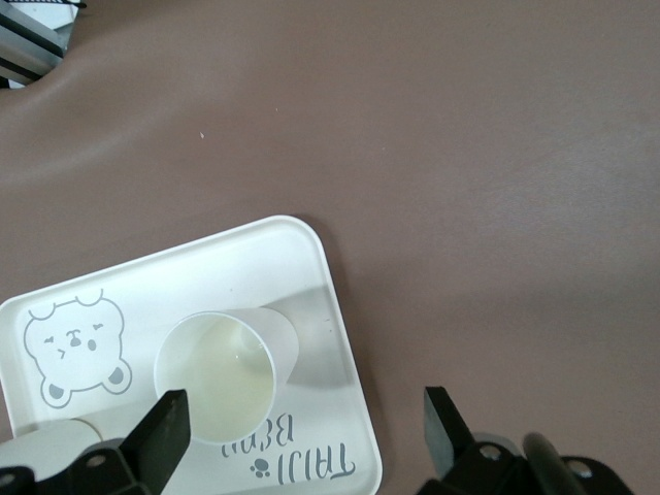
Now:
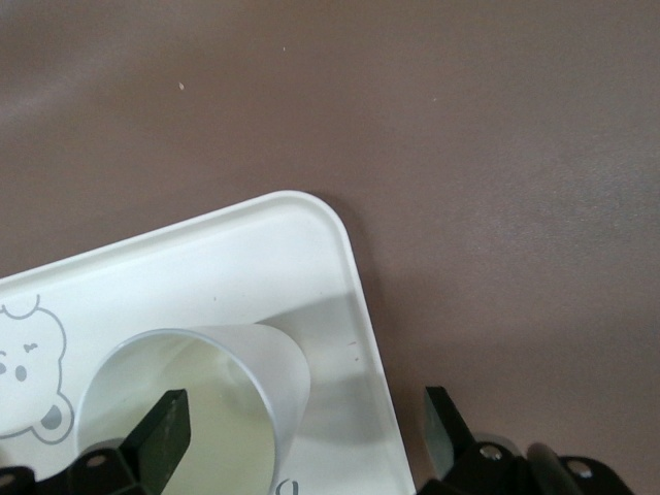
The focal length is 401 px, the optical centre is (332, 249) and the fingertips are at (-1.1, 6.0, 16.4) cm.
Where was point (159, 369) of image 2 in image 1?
[197, 339]
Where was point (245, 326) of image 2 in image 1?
[254, 309]
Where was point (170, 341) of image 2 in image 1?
[206, 320]
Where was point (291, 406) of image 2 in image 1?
[286, 363]
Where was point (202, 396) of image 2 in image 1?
[224, 357]
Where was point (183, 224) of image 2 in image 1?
[206, 239]
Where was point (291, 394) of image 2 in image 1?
[286, 355]
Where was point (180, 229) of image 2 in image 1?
[204, 242]
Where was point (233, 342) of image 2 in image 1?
[247, 319]
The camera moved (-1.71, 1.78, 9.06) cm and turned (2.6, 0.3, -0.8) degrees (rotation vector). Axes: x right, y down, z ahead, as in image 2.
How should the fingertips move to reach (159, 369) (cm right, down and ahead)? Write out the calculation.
In image 1: (197, 339)
Lens distortion: small
Corrected for the turn = (197, 339) rotated by (-2.6, -0.3, 0.8) degrees = (192, 357)
Shift in x = 192 - 159 = 33 px
Pixels from centre = 192 - 332 = -140 px
Depth = (focal length * move right - pixels from centre * move ahead) / shift = (401 * (-1.71) - (-140) * 9.06) / 33 = (-685.71 - (-1268.4)) / 33 = 582.69 / 33 = 17.7 cm
Right of the camera = (x - centre x) * depth / focal length = (159 - 332) * 17.7 / 401 = -7.6 cm
Down from the camera = (y - centre y) * depth / focal length = (369 - 249) * 17.7 / 401 = 5.3 cm
Offset = (right, down, depth) - fingertips = (-7.6, 5.3, 17.7) - (-1.1, 6.0, 16.4) = (-6.5, -0.7, 1.3) cm
Would closing now pinch that exact spot? no
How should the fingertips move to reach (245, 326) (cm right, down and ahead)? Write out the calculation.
In image 1: (254, 309)
Lens distortion: small
Corrected for the turn = (254, 309) rotated by (-2.6, -0.3, 0.8) degrees = (250, 327)
Shift in x = 250 - 245 = 5 px, too small to triangulate
Depth: about 20.3 cm
Right of the camera = (x - centre x) * depth / focal length = (245 - 332) * 20.3 / 401 = -4.4 cm
Down from the camera = (y - centre y) * depth / focal length = (326 - 249) * 20.3 / 401 = 3.9 cm
Offset = (right, down, depth) - fingertips = (-4.4, 3.9, 20.3) - (-1.1, 6.0, 16.4) = (-3.3, -2.1, 3.9) cm
Would closing now pinch that exact spot? no
